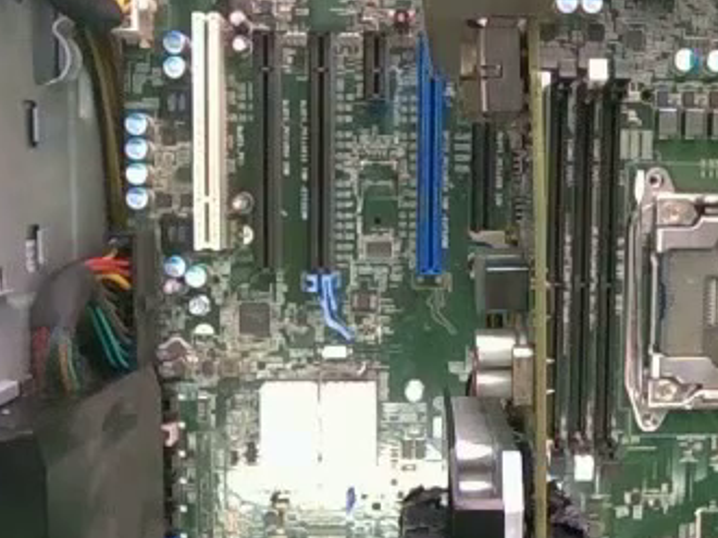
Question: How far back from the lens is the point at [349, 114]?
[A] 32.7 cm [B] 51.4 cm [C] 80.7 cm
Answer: A

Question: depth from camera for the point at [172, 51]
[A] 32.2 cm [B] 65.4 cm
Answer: A

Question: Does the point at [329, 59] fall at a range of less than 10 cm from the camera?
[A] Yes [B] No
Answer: B

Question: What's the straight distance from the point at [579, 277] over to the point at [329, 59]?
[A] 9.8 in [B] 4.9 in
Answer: B

